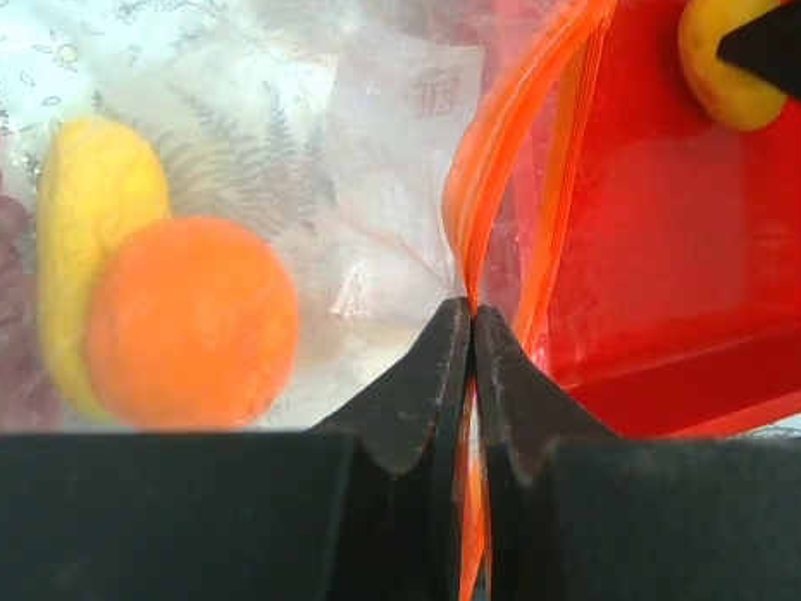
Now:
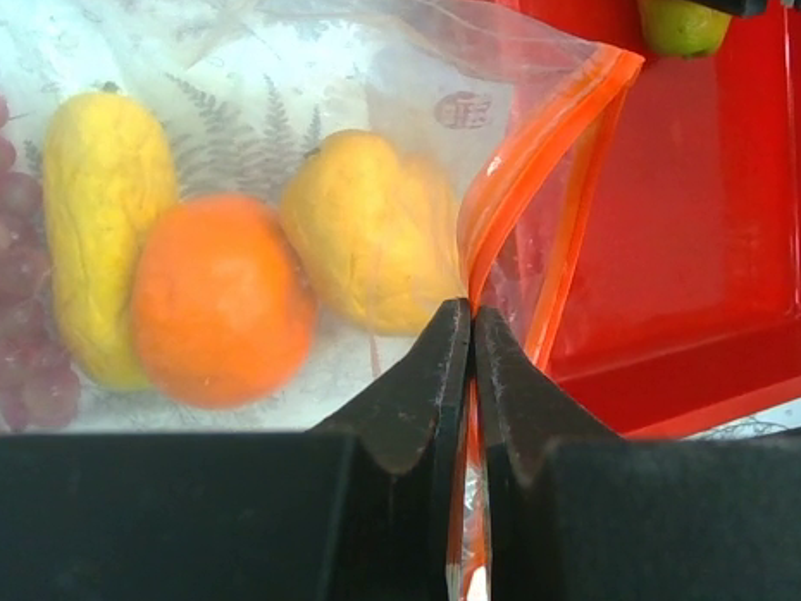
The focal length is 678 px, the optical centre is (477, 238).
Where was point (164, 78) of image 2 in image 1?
[164, 88]
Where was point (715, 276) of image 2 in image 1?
[733, 279]
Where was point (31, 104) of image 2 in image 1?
[35, 116]
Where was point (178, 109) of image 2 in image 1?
[178, 120]
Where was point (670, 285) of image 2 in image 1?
[686, 288]
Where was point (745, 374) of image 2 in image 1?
[762, 381]
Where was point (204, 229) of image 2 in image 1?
[198, 244]
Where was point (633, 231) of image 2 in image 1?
[646, 234]
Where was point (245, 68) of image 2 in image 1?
[245, 76]
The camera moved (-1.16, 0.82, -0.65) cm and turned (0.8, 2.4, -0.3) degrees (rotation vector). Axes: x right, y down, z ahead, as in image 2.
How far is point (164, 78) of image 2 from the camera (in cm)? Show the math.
In image 1: (164, 88)
Lens distortion: small
Without the rotation = (164, 88) rotated by (-0.8, -2.4, 0.3) degrees = (131, 93)
Disparity in x = 131 − 164 = -33 px
Pixels from centre = 131 − 477 = -346 px
Depth = (focal length × move right − pixels from centre × move ahead) ÷ disparity = (678 × (-1.16) − (-346) × (-0.65)) ÷ (-33) = (-786.48 − 224.9) ÷ (-33) = -1011.38 ÷ (-33) = 30.6 cm
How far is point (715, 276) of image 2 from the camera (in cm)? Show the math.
In image 1: (733, 279)
Lens distortion: small
Without the rotation = (733, 279) rotated by (-0.8, -2.4, 0.3) degrees = (701, 289)
Disparity in x = 701 − 715 = -14 px
Pixels from centre = 701 − 477 = 224 px
Depth = (focal length × move right − pixels from centre × move ahead) ÷ disparity = (678 × (-1.16) − 224 × (-0.65)) ÷ (-14) = (-786.48 − (-145.6)) ÷ (-14) = -640.88 ÷ (-14) = 45.8 cm
